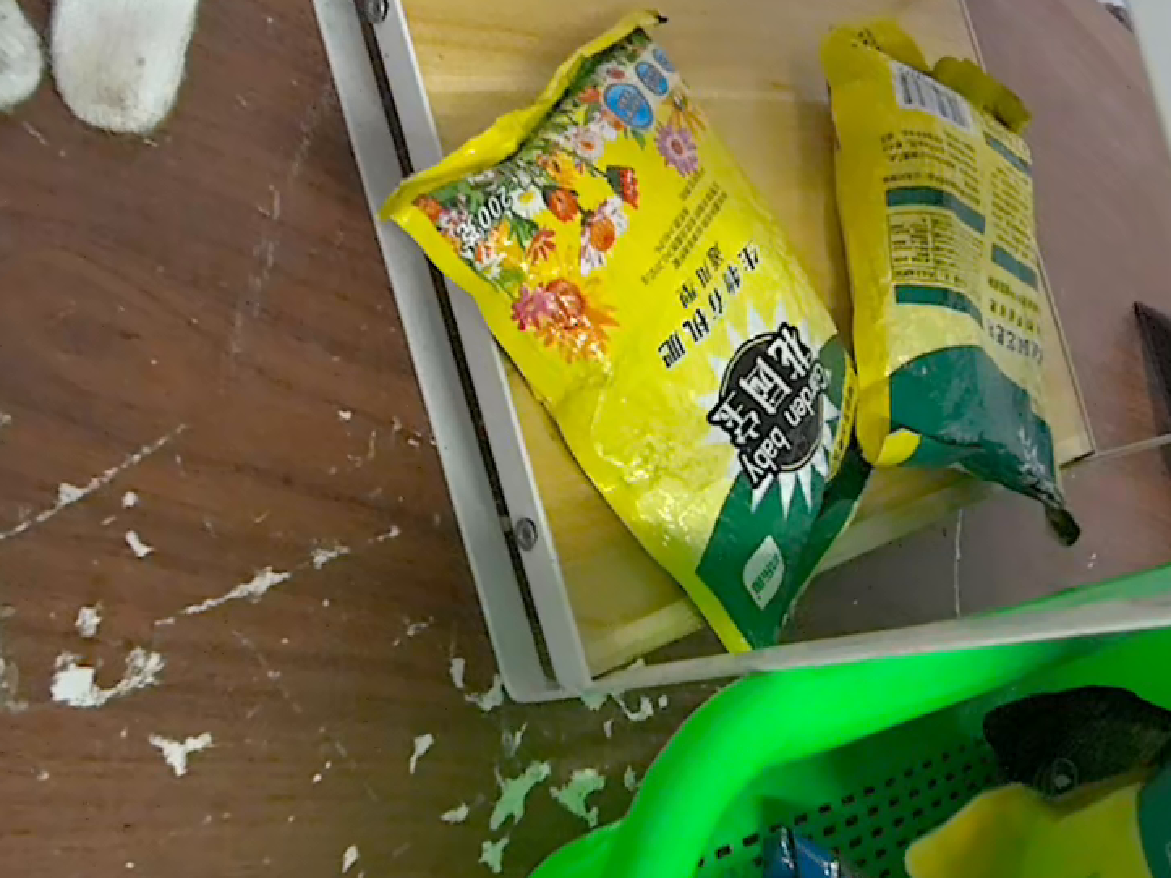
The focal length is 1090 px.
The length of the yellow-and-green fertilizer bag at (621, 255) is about 5 inches.
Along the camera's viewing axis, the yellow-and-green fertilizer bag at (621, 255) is 10 inches out.
